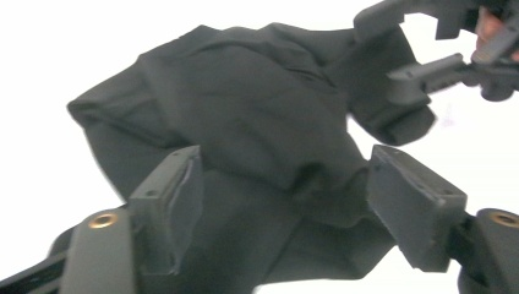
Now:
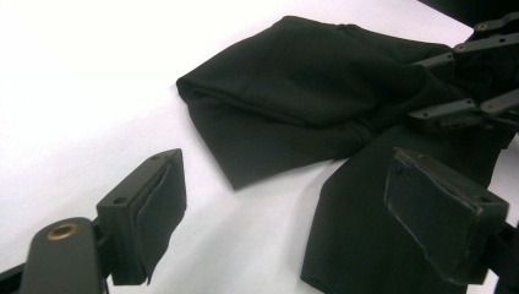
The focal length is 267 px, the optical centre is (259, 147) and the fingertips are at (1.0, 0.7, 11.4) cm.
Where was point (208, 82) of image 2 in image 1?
[111, 104]
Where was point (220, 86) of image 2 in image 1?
[126, 108]
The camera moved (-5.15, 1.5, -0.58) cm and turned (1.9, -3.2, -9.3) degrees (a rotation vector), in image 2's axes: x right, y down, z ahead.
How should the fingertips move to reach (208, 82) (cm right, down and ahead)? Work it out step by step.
Match in image 1: (111, 104)
Lens distortion: small
Without the rotation = (111, 104) rotated by (-1.9, 3.2, 9.3) degrees = (138, 93)
Shift in x = 138 - 208 = -70 px
Pixels from centre = 138 - 259 = -121 px
Depth = (focal length * move right - pixels from centre * move ahead) / shift = (267 * (-5.15) - (-121) * (-0.58)) / (-70) = (-1375.05 - 70.18) / (-70) = -1445.23 / (-70) = 20.6 cm
Right of the camera = (x - centre x) * depth / focal length = (208 - 259) * 20.6 / 267 = -3.9 cm
Down from the camera = (y - centre y) * depth / focal length = (82 - 147) * 20.6 / 267 = -5.0 cm
From the fingertips = (right, down, depth) - fingertips = (-3.9, -5.0, 20.6) - (1.0, 0.7, 11.4) = (-4.9, -5.7, 9.2) cm
Would closing now pinch that exact spot? no
